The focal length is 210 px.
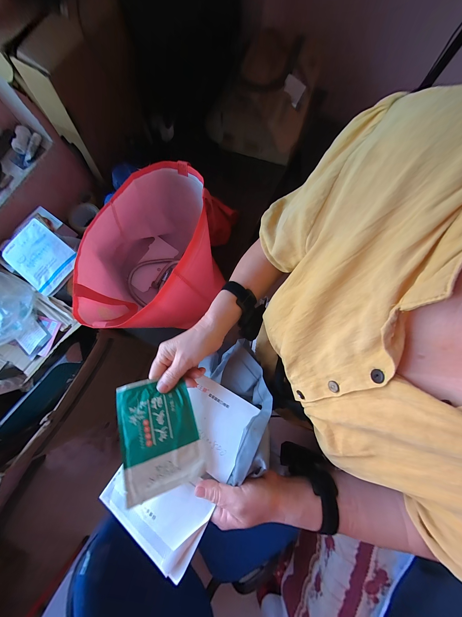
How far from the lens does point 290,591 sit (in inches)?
36.32

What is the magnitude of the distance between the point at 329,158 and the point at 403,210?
111 millimetres

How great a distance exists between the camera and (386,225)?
0.168 m

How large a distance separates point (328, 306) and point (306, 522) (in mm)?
275

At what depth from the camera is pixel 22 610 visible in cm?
106.4

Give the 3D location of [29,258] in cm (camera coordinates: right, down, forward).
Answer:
(-47.0, -11.5, 48.4)

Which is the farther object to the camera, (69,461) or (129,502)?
(69,461)

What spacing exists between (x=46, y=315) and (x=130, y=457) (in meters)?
0.477

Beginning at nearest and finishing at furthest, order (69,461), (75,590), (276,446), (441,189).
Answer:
(441,189) → (276,446) → (75,590) → (69,461)

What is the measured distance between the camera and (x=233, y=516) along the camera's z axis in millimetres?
251

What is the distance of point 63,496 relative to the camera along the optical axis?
117.3cm

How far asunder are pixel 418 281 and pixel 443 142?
9.1 centimetres

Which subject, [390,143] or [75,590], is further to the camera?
[75,590]

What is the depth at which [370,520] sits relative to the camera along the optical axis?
26.6 centimetres

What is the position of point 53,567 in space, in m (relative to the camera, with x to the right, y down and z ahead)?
(-1.003, 1.459, 1.172)

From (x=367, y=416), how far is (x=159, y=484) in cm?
25.8

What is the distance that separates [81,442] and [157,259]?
1.016 m

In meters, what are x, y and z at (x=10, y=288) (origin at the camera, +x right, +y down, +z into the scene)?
(-0.560, -0.052, 0.528)

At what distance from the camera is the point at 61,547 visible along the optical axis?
1.189m

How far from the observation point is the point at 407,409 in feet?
0.593

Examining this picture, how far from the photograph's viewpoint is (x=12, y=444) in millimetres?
506

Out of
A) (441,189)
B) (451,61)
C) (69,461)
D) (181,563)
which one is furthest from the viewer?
(69,461)

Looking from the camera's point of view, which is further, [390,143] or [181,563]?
[181,563]
